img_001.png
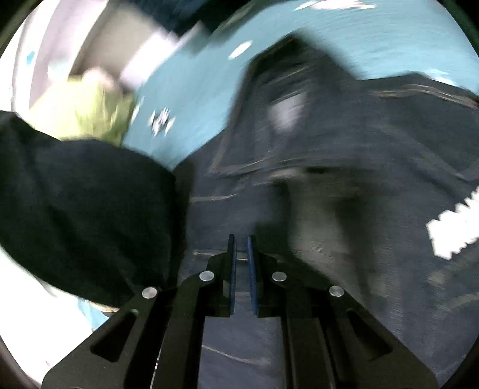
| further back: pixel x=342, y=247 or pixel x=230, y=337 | Pixel x=230, y=337. |
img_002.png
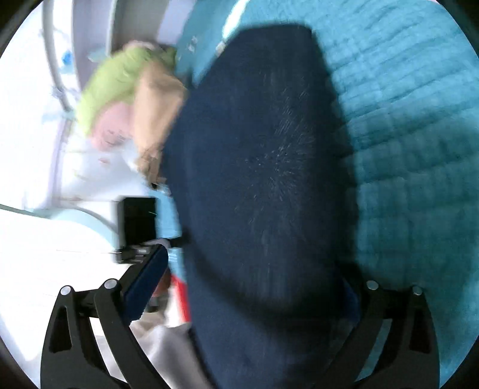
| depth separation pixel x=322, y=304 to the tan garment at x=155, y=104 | 24.0 cm. |
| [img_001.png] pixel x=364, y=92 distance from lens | 14.2 cm. |
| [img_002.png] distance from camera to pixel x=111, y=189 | 119.0 cm. |
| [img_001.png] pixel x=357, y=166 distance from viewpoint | 13.2 cm. |
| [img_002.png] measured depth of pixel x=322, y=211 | 8.8 cm. |
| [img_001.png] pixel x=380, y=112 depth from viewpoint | 13.0 cm. |
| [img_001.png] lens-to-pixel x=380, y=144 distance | 12.3 cm. |
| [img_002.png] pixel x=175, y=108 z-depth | 32.8 cm. |
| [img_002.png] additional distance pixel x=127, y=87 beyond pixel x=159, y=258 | 47.4 cm. |
